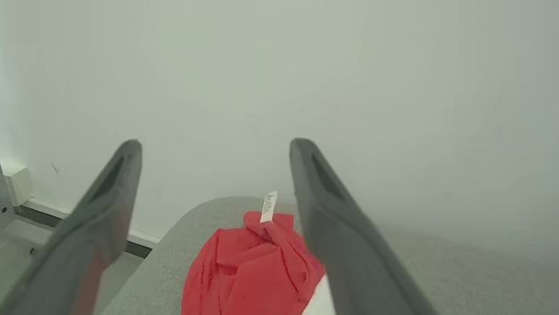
how far away is the surface at (x=502, y=70) from the camera in this shot

50.3cm.

Between the garment at (x=242, y=298) and the surface at (x=162, y=77), how far is it?

43.3cm.

Does the garment at (x=242, y=298) lie beyond 40cm of the camera? (Y/N)

N.

Range to the surface at (x=284, y=181)?

62.8cm.

How far is the surface at (x=107, y=31) from me, looking through this camera?

59.3cm.

depth of the surface at (x=162, y=77)

60.4cm.

